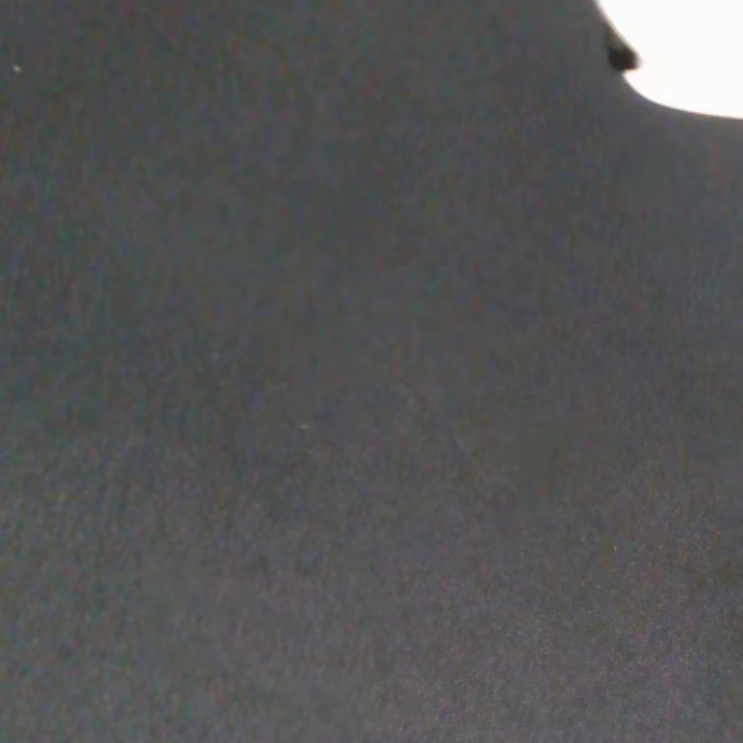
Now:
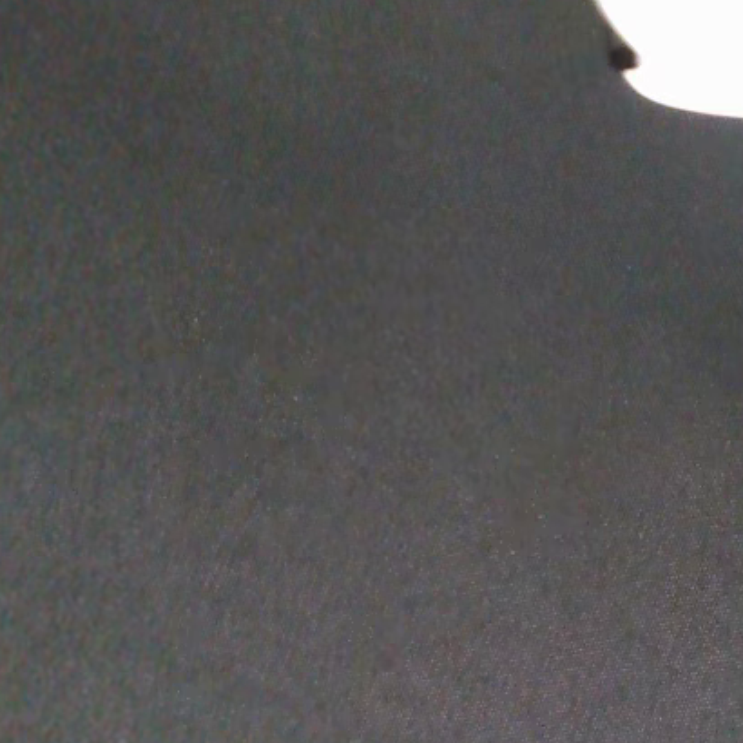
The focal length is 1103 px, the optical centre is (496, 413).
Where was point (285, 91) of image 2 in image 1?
[296, 153]
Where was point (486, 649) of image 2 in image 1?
[476, 655]
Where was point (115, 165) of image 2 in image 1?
[143, 218]
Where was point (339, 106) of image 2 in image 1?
[344, 166]
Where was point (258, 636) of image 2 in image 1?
[267, 645]
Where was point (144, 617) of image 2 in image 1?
[162, 627]
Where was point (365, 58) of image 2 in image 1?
[367, 125]
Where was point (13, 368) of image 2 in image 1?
[47, 400]
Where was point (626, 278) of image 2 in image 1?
[599, 317]
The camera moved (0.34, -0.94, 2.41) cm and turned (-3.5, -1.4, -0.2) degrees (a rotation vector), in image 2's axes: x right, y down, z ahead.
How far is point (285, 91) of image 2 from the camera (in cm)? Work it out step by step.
In image 1: (296, 153)
Lens distortion: small
Corrected for the turn = (296, 153) rotated by (3.5, 1.4, 0.2) degrees = (322, 81)
Parallax in x = 322 − 285 = 37 px
Pixels from centre = 322 − 496 = -174 px
Depth = (focal length × move right − pixels from centre × move ahead) / parallax = (1103 × 0.34 − (-174) × 2.41) / 37 = (375.02 − (-419.34)) / 37 = 794.36 / 37 = 21.5 cm
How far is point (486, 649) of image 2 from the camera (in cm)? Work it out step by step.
In image 1: (476, 655)
Lens distortion: small
Corrected for the turn = (476, 655) rotated by (3.5, 1.4, 0.2) degrees = (502, 585)
Parallax in y = 585 − 649 = -64 px
Pixels from centre = 585 − 413 = 172 px
Depth = (focal length × move down − pixels from centre × move ahead) / parallax = (1103 × (-0.94) − 172 × 2.41) / (-64) = (-1036.82 − 414.52) / (-64) = -1451.34 / (-64) = 22.7 cm
